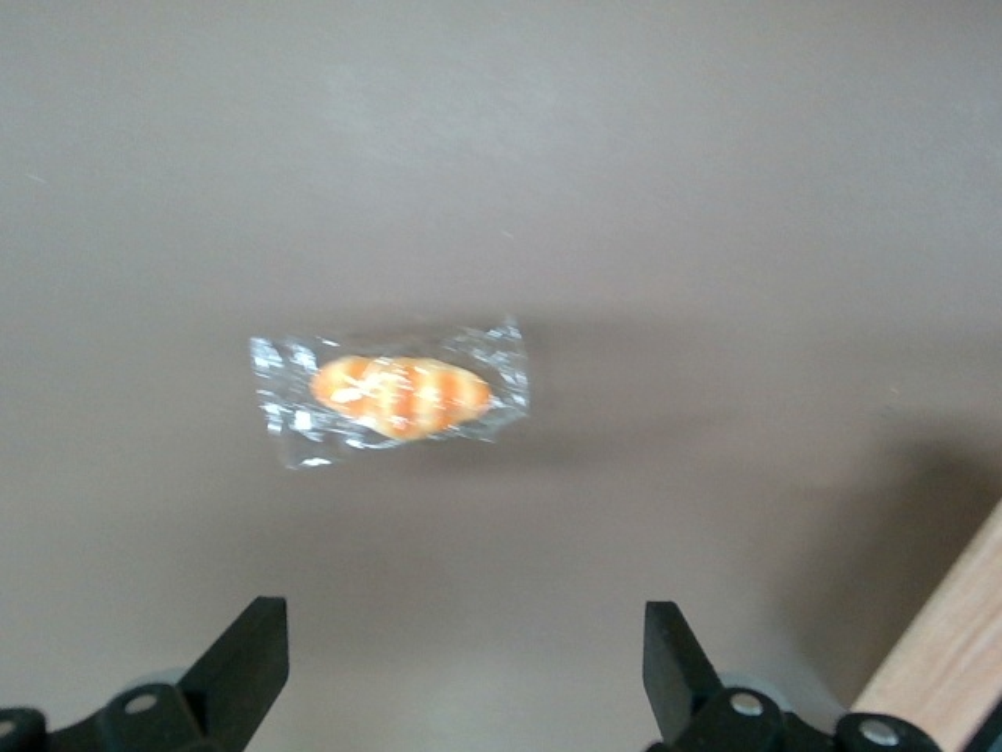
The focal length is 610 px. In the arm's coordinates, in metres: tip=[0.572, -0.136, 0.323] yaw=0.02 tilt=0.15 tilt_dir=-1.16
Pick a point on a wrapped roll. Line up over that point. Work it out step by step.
Wrapped roll: at (395, 394)
Where the gripper would land: (462, 325)
Error right in the picture: about -0.051 m
Error up in the picture: about -0.042 m
Picture right, in the arm's axes = (cos(yaw), sin(yaw)) = (cos(0.02), sin(0.02)) = (1.000, 0.020)
Picture up, in the arm's axes = (-sin(yaw), cos(yaw)) = (-0.020, 1.000)
Move = error right * picture right + error up * picture up = -0.051 * (1.000, 0.020) + (-0.042) * (-0.020, 1.000) = (-0.050, -0.043) m
Target = tip + move = (0.572, -0.136) + (-0.050, -0.043) = (0.522, -0.179) m
Distance to move = sqrt((-0.050)^2 + (-0.043)^2) = 0.066 m
Lined up before the move (within 0.02 m)? 0.066 >= 0.02, so no
